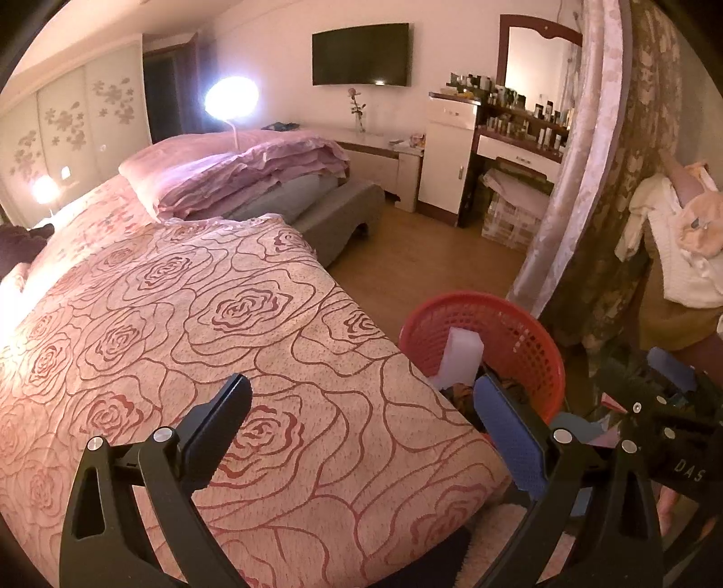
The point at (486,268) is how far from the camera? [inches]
51.9 in

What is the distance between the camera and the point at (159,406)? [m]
0.171 m

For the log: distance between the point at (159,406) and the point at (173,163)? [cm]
108.7 cm

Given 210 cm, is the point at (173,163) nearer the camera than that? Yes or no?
yes

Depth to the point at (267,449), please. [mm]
163 mm

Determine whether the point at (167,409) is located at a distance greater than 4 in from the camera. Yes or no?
yes

